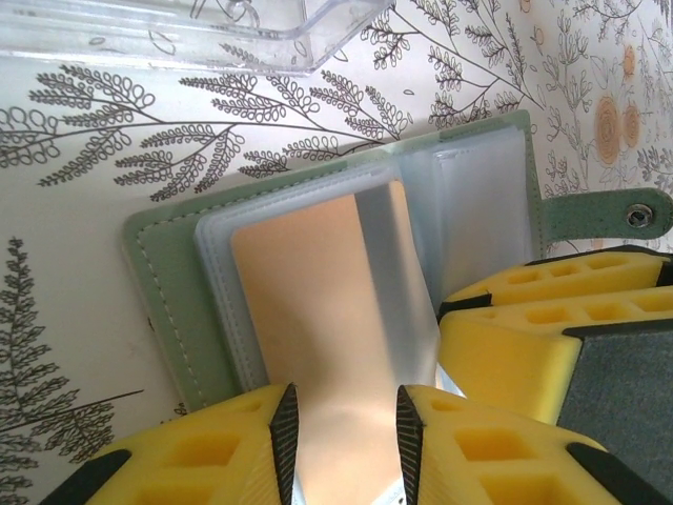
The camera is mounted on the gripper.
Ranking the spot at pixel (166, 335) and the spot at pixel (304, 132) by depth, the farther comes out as the spot at pixel (304, 132).
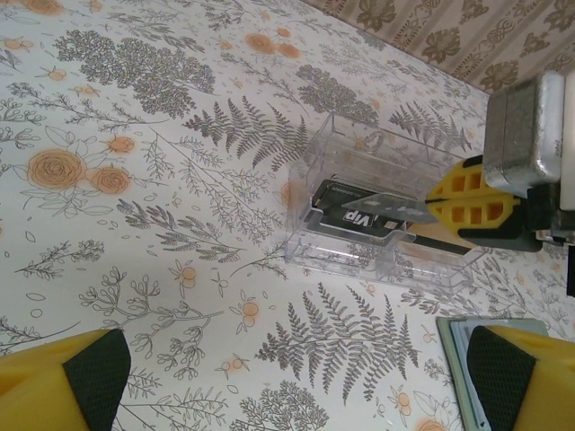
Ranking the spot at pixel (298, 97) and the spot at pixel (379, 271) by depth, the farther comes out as the spot at pixel (298, 97).
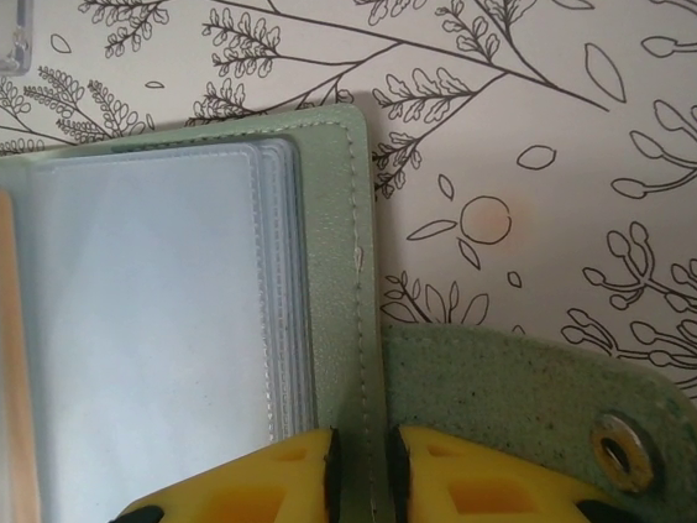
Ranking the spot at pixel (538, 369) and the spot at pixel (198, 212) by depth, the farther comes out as the spot at pixel (198, 212).
